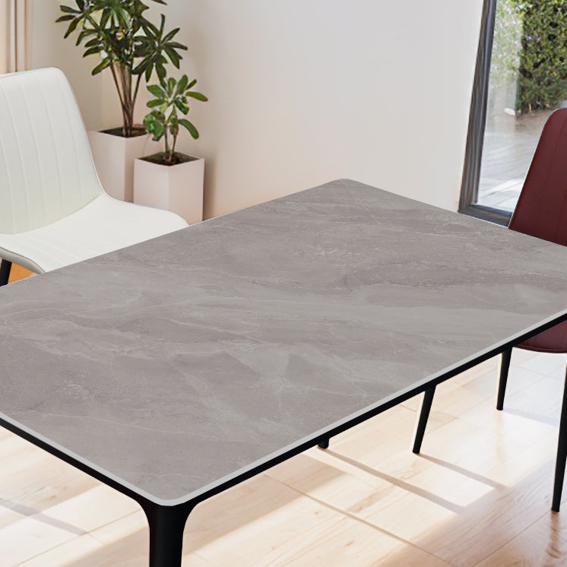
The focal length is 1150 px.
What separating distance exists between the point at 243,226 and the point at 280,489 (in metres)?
0.74

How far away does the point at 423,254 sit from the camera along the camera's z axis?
8.20ft

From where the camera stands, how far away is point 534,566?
106 inches

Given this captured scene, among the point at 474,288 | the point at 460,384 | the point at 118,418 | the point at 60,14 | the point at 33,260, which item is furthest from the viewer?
the point at 60,14

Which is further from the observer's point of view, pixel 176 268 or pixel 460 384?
pixel 460 384

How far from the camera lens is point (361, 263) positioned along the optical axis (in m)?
2.42

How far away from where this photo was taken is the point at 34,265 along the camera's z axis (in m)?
2.99

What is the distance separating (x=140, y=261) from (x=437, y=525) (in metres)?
1.03

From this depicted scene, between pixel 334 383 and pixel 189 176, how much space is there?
2.97m

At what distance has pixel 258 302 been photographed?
2.17 metres

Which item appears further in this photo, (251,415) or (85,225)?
(85,225)

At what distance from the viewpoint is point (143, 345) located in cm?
194

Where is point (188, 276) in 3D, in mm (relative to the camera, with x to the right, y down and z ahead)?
(-190, -15, 2290)

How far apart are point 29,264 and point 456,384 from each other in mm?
1434

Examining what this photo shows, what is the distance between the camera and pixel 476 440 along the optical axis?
3.29 metres

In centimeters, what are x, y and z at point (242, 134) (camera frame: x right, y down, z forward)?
(-17, -63, 481)

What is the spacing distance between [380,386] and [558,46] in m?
2.97

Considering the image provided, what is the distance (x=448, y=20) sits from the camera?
4312 millimetres

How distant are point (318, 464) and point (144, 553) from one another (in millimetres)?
646

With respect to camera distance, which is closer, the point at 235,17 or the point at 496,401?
the point at 496,401

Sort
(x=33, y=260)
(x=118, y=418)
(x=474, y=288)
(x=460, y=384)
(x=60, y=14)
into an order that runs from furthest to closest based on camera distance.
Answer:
1. (x=60, y=14)
2. (x=460, y=384)
3. (x=33, y=260)
4. (x=474, y=288)
5. (x=118, y=418)

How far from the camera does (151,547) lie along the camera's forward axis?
4.90ft

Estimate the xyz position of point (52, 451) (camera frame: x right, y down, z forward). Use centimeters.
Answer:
(-32, 23, 158)
